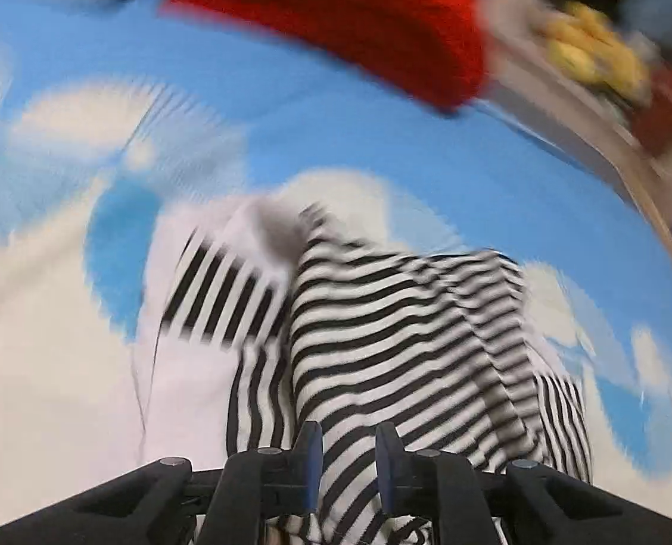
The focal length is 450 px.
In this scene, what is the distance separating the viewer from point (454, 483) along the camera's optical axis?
8.2 centimetres

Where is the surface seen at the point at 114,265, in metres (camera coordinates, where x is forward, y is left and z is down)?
(0.292, 0.159, -0.008)

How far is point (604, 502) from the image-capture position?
66 mm

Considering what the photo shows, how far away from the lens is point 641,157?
49.06 inches

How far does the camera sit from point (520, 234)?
0.590m

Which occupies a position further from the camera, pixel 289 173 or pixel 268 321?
pixel 289 173

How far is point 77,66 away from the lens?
404 millimetres

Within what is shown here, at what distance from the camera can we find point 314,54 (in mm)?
640

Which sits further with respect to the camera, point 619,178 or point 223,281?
point 619,178

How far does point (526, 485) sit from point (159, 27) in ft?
2.146

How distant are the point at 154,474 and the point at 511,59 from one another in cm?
131.7

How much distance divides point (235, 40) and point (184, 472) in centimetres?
62.7

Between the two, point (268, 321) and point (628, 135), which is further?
point (628, 135)

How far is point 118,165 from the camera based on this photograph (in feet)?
1.140

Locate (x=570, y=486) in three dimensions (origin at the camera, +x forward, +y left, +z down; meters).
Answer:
(0.075, -0.049, 0.044)

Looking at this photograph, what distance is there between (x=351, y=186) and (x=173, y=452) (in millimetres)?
326

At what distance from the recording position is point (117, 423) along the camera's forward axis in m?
0.232

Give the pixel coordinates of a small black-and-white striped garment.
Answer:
(400,319)
